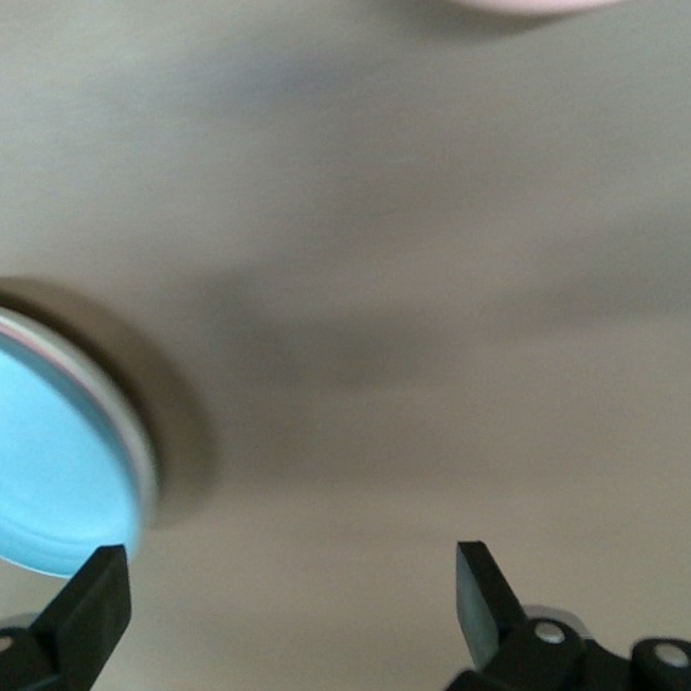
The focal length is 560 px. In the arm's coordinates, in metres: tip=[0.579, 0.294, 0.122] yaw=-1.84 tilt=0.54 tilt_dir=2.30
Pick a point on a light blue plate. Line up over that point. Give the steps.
Light blue plate: at (0, 442)
Going straight down, the gripper lands at: (386, 338)
Error right in the picture ≈ -0.235 m
Error up in the picture ≈ -0.097 m
Picture right, in the arm's axes = (cos(yaw), sin(yaw)) = (cos(-1.84), sin(-1.84)) = (-0.266, -0.964)
Picture up, in the arm's axes = (-sin(yaw), cos(yaw)) = (0.964, -0.266)
Move = error right * picture right + error up * picture up = -0.235 * (-0.266, -0.964) + (-0.097) * (0.964, -0.266) = (-0.031, 0.252) m
Target = tip + move = (0.579, 0.294) + (-0.031, 0.252) = (0.548, 0.546) m
Distance to move = sqrt((-0.031)^2 + 0.252^2) = 0.254 m
Lined up already (within 0.02 m)? 0.254 >= 0.02, so no
